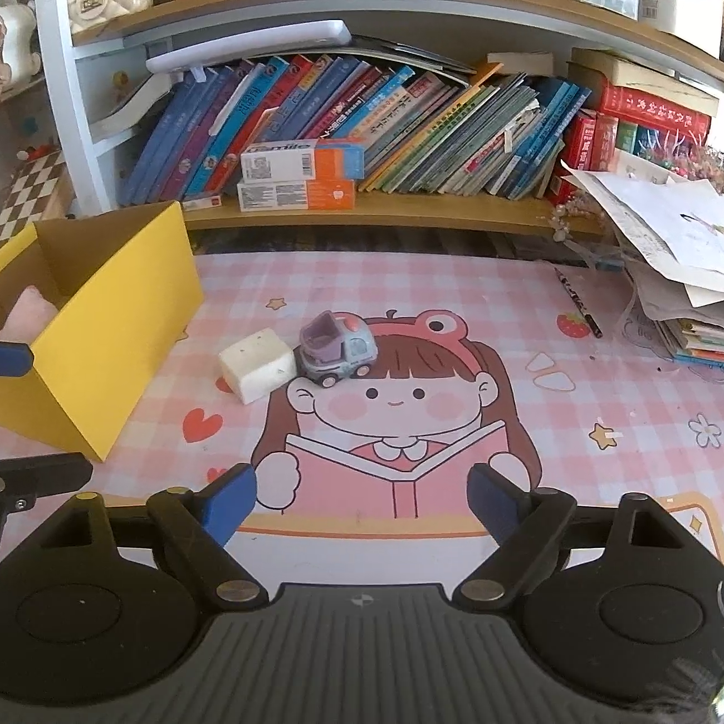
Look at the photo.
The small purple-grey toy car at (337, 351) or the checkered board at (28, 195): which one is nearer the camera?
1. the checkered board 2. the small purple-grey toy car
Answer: 2
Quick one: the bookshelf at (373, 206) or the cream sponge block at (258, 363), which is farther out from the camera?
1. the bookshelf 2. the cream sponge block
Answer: 1
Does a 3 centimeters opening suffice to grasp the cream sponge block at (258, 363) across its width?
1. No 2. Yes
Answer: 1
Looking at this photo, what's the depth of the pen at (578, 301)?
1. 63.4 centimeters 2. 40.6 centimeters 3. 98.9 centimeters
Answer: 2
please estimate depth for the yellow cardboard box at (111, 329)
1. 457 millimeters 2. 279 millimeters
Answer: 2
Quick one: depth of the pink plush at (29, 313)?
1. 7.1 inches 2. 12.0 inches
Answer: 2
